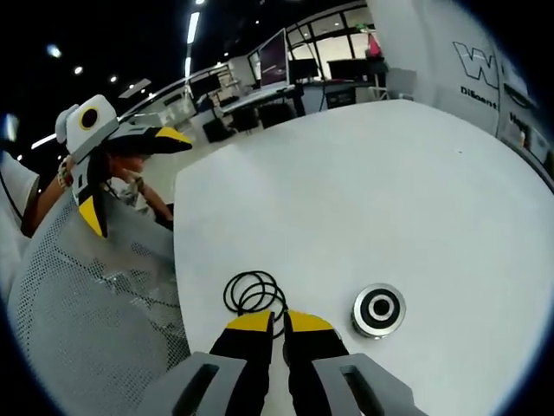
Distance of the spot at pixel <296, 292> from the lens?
I'd estimate 5.9 inches.
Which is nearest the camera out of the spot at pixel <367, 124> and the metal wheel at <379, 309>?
Closer: the metal wheel at <379, 309>
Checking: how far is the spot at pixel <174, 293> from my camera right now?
Around 7.7 inches.
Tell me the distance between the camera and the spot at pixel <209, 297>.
I'd say 6.4 inches.
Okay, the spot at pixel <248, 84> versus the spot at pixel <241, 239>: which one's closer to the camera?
Should be the spot at pixel <241, 239>.
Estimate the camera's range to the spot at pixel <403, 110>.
About 19.6 inches.
